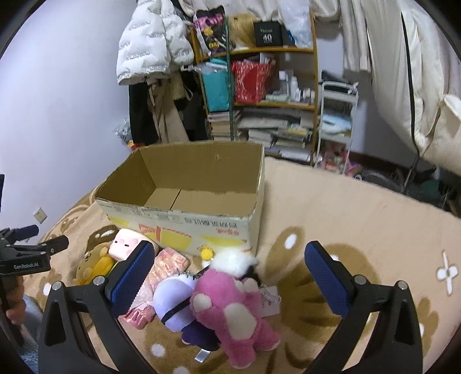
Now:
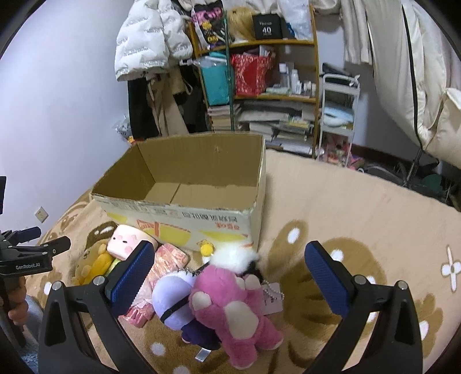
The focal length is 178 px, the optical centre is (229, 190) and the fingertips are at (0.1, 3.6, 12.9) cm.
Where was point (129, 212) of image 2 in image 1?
[132, 216]
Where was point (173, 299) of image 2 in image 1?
[174, 301]
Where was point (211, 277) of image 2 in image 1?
[212, 280]
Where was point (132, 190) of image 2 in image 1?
[134, 194]
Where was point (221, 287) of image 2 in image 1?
[221, 289]
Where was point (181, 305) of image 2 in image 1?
[182, 307]
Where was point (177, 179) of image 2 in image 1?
[177, 185]
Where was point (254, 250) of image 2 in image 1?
[252, 255]
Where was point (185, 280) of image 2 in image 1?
[186, 283]
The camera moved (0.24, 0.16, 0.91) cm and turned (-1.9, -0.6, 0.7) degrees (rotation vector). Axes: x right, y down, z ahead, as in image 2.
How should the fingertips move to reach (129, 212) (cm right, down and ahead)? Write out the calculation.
Same point in image 1: (132, 216)
Lens distortion: too large to triangulate
Depth by eye ≈ 21.1 cm
Right of the camera ≈ -13.4 cm
Down from the camera ≈ 2.9 cm
From the fingertips = (right, down, depth) - fingertips = (-13.4, 2.9, 21.1) - (0.1, 3.6, 12.9) = (-13.5, -0.7, 8.2) cm
Between the fingers? no
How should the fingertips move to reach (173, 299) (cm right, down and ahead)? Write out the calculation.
Same point in image 1: (174, 301)
Lens distortion: too large to triangulate
Depth by eye ≈ 15.5 cm
Right of the camera ≈ -5.9 cm
Down from the camera ≈ 11.4 cm
From the fingertips = (right, down, depth) - fingertips = (-5.9, 11.4, 15.5) - (0.1, 3.6, 12.9) = (-6.0, 7.8, 2.6) cm
Between the fingers? no
